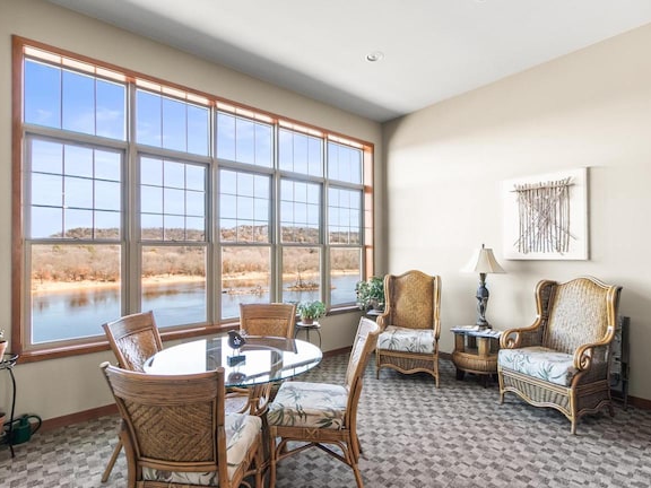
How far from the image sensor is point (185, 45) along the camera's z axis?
3.62 m

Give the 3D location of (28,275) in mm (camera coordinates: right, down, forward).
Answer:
(-2382, 250, 2911)

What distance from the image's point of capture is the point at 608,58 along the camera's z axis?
368 centimetres

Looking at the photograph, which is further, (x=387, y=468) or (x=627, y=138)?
(x=627, y=138)

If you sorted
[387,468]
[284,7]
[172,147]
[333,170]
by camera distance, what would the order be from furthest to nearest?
[333,170] > [172,147] > [284,7] > [387,468]

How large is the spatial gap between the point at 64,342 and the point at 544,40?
5152 millimetres

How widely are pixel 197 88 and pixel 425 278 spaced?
3.38m

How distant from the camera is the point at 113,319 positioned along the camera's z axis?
332 cm

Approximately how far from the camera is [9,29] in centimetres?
278

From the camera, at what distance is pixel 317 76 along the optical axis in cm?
431

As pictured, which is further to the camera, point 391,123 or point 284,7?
point 391,123

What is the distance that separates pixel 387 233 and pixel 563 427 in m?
3.33

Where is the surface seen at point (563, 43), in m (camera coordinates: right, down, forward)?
(2.33, -1.97, 3.72)

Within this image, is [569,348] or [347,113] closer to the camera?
[569,348]

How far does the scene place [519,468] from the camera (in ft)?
8.08

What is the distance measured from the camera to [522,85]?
4.29 metres

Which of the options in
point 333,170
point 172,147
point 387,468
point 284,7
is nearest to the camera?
point 387,468

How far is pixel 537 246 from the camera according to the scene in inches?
161

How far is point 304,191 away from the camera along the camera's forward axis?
4.99 meters

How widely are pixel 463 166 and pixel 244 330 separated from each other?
3.44m

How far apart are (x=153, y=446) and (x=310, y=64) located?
12.5 feet

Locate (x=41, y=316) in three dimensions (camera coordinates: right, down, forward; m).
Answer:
(-2.34, 0.60, 2.99)

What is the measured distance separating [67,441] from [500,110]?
17.5 ft
